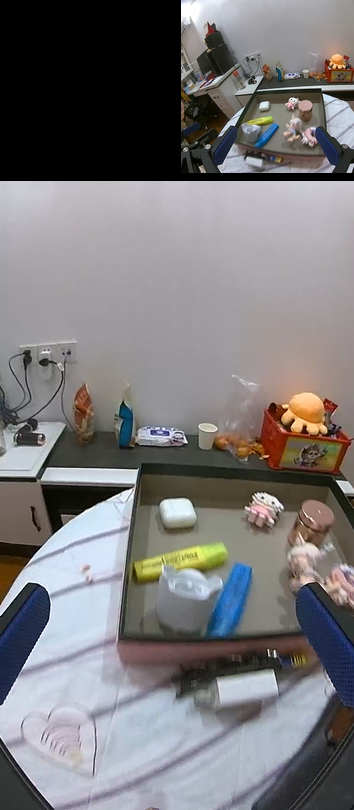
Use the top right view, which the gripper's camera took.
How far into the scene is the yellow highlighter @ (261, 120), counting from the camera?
32 cm.
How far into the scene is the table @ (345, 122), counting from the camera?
24 cm.
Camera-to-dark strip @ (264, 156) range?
21 cm.
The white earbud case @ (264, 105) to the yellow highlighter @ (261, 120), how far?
7 cm.
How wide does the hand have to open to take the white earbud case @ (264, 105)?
5 cm.
